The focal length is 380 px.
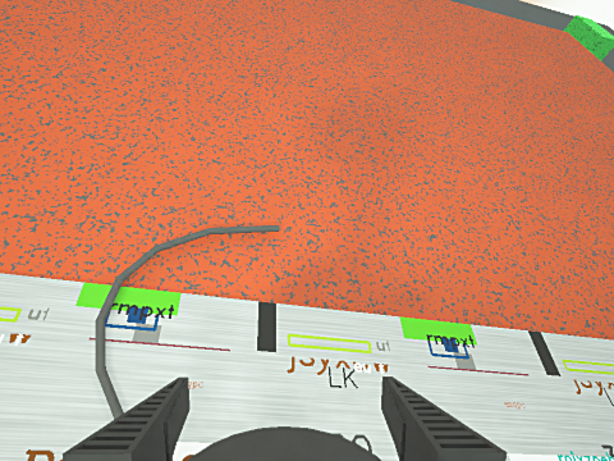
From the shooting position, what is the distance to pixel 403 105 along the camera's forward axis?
461 mm

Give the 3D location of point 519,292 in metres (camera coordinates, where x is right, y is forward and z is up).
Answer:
(0.169, 0.316, -0.049)

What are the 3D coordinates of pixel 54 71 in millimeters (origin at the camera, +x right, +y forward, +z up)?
(-223, 326, 140)

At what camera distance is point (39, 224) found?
0.23 metres

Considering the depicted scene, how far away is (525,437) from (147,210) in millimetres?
278

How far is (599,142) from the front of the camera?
21.50 inches

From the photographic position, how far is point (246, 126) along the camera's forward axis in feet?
1.16

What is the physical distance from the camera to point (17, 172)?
0.25m

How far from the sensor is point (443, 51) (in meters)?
0.61

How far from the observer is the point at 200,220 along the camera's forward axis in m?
0.27

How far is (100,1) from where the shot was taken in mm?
420

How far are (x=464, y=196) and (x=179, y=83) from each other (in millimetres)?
296

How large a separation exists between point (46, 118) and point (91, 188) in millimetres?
84

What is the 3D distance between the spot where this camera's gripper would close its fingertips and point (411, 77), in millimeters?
470

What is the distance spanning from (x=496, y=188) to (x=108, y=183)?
36.2 cm

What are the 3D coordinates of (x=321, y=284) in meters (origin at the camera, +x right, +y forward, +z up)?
(0.009, 0.265, -0.037)

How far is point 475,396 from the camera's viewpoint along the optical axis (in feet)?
0.80

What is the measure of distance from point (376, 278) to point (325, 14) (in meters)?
0.46

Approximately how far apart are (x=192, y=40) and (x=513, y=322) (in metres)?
0.42
